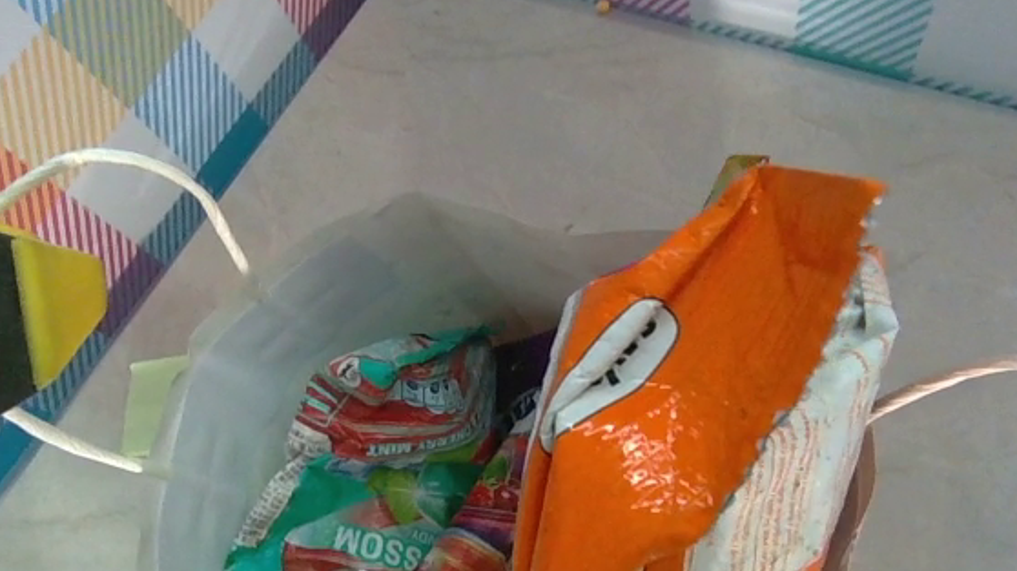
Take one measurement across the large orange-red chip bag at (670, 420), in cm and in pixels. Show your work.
Physical size ≈ 2.5 cm
Edge pixels: (543, 385), (761, 446)
Size in the image = √((761 - 543)² + (446 - 385)²) = 226 px
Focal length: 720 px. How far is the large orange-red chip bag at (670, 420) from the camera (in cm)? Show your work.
Distance = focal length × physical size / size in the image = 720 × 2.5 / 226 = 8.0 cm
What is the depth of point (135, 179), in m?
0.635
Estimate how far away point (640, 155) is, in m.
0.539
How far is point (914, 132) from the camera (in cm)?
48.6
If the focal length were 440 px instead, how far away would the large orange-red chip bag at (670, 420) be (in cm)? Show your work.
Distance = focal length × physical size / size in the image = 440 × 2.5 / 226 = 4.9 cm
